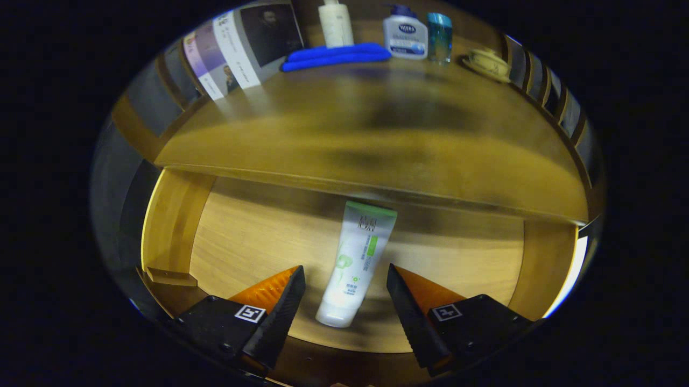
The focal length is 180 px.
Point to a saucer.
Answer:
(475, 67)

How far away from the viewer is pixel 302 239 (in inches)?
7.60

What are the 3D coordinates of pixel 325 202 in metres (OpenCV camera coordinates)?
(-0.027, 0.003, 0.208)

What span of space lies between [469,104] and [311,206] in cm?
21.2

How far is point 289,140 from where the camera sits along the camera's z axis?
95mm

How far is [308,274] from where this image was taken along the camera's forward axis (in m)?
0.18

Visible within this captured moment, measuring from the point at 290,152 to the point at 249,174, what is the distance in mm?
29

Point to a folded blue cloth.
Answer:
[336,56]

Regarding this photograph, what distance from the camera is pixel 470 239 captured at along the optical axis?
16.7cm

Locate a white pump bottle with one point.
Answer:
[335,22]

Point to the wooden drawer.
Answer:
(172, 231)

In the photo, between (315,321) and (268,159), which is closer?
(268,159)

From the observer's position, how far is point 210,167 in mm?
96

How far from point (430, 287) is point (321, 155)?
11.9 cm

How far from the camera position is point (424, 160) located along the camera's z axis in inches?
3.16

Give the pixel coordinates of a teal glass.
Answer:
(440, 36)

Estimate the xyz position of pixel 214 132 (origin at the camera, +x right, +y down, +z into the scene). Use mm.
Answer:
(-125, -73, 116)

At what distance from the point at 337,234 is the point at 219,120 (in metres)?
0.19

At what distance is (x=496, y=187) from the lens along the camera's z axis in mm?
70

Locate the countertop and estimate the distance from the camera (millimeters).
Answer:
(377, 134), 90 millimeters

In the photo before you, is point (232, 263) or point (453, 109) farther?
point (232, 263)

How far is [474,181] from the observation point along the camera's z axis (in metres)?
0.07

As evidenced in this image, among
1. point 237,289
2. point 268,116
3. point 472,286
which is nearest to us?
point 268,116
